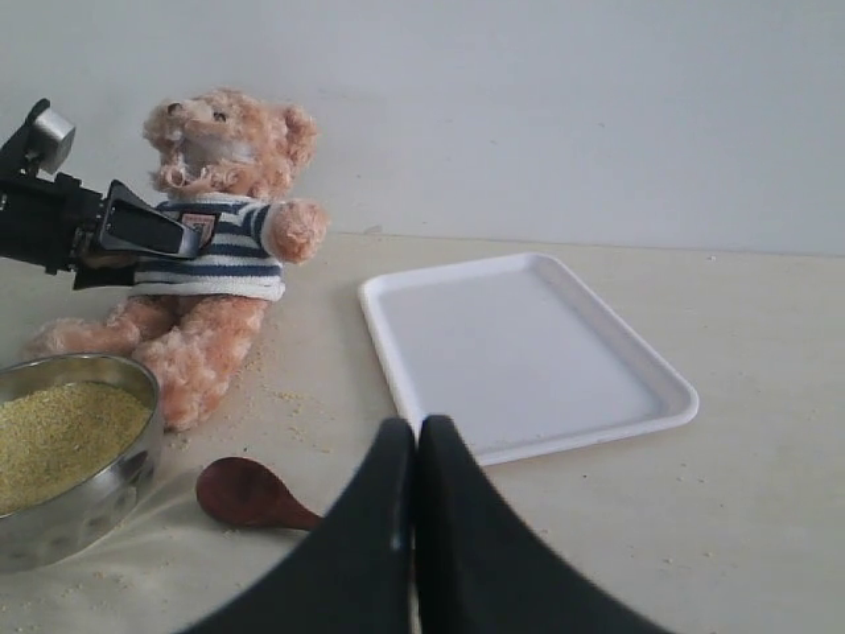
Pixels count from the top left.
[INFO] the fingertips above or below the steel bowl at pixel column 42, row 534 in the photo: above
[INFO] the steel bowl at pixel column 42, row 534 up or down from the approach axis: down
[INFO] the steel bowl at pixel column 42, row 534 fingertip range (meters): 0.274
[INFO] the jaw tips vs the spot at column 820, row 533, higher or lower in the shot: higher
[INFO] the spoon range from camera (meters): 0.375
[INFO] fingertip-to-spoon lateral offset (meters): left by 0.099
